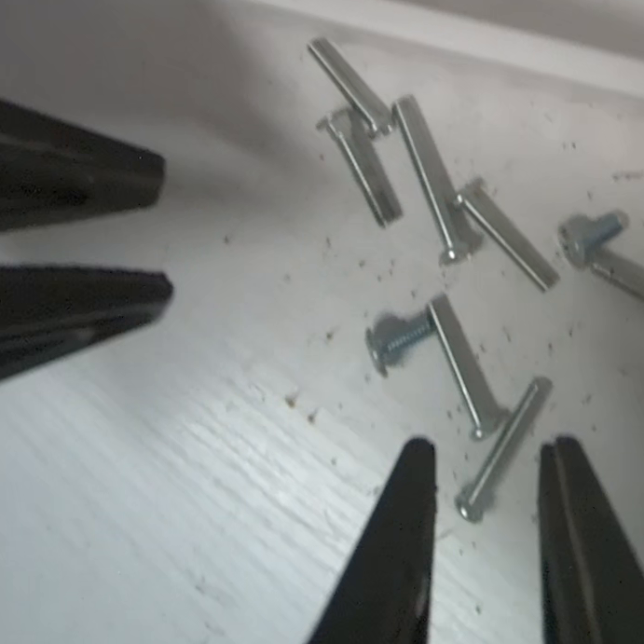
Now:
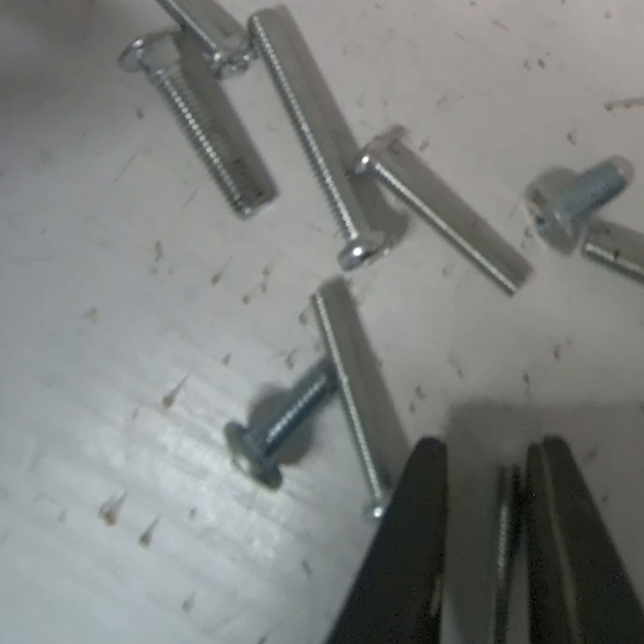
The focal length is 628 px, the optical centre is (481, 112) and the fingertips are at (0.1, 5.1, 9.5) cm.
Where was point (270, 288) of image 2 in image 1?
[395, 273]
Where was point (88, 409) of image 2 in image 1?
[281, 336]
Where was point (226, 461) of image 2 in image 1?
[360, 376]
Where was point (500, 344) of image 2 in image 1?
[534, 322]
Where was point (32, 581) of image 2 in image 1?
[245, 437]
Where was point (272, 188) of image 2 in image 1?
[400, 211]
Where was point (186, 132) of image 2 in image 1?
[352, 170]
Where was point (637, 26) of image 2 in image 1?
[638, 125]
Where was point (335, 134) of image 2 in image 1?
[441, 180]
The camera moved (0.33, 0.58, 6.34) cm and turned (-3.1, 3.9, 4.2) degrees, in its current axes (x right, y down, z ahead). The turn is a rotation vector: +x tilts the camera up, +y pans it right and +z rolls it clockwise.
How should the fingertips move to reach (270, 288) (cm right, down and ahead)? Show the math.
Match in image 1: (395, 273)
Lens distortion: small
With the camera's turn undone = (395, 273) rotated by (3.1, -3.9, -4.2) degrees = (363, 246)
Disparity in x = 363 − 270 = 93 px
Pixels from centre = 363 − 481 = -118 px
Depth = (focal length × move right − pixels from centre × move ahead) / disparity = (628 × 0.33 − (-118) × 6.34) / 93 = (207.24 − (-748.12)) / 93 = 955.36 / 93 = 10.3 cm
Right of the camera ≈ -3.5 cm
Down from the camera ≈ 2.7 cm
From the fingertips = (right, down, depth) − fingertips = (-3.5, 2.7, 10.3) − (0.1, 5.1, 9.5) = (-3.6, -2.4, 0.8) cm
Would the fingertips close on that exact spot? no
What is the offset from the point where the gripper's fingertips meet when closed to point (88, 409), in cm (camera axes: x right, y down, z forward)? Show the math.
Match in image 1: (281, 336)
Lens distortion: small
With the camera's turn undone = (281, 336) rotated by (3.1, -3.9, -4.2) degrees = (253, 319)
Disparity in x = 253 − 88 = 165 px
Pixels from centre = 253 − 481 = -228 px
Depth = (focal length × move right − pixels from centre × move ahead) / disparity = (628 × 0.33 − (-228) × 6.34) / 165 = (207.24 − (-1445.52)) / 165 = 1652.76 / 165 = 10.0 cm
Right of the camera ≈ -6.3 cm
Down from the camera ≈ 4.5 cm
From the fingertips = (right, down, depth) − fingertips = (-6.3, 4.5, 10.0) − (0.1, 5.1, 9.5) = (-6.4, -0.6, 0.5) cm
Would the fingertips close on that exact spot? no
